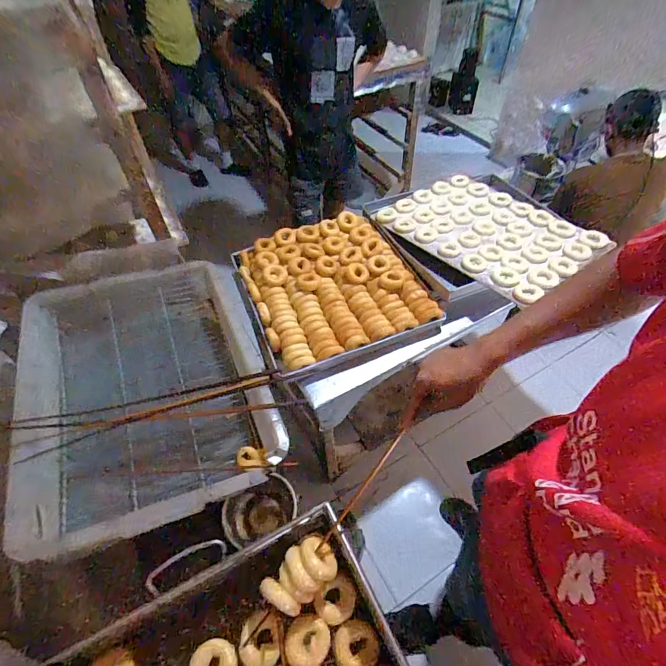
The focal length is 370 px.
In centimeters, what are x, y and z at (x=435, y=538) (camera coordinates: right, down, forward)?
(38.0, 75.8, 136.0)

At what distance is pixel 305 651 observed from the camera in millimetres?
598

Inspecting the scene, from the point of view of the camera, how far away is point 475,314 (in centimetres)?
104.7

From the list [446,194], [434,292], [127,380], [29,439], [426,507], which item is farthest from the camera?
[426,507]

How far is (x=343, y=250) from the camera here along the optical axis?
1136 mm

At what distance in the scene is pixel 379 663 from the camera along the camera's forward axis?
0.596 metres

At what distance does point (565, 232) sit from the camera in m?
1.086

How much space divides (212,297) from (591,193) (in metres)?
1.736

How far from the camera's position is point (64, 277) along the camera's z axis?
1058mm

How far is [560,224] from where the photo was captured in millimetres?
1114

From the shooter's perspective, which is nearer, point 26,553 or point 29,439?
point 26,553

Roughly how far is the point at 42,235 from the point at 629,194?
227.4cm

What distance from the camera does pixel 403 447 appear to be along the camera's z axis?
147.6cm

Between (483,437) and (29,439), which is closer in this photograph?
(29,439)

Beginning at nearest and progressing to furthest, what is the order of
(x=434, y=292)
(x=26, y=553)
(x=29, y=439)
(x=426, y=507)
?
(x=26, y=553) < (x=29, y=439) < (x=434, y=292) < (x=426, y=507)

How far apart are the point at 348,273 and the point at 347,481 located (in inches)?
33.63

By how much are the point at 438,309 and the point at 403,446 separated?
70.6cm

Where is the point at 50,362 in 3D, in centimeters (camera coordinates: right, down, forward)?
(-65.4, 6.8, 85.5)

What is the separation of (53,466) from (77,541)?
242 millimetres

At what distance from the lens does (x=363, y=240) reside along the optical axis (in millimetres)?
1149

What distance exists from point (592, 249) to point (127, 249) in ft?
4.308

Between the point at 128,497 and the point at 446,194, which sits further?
the point at 446,194

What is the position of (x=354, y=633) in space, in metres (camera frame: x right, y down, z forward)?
(0.036, 0.501, 0.614)
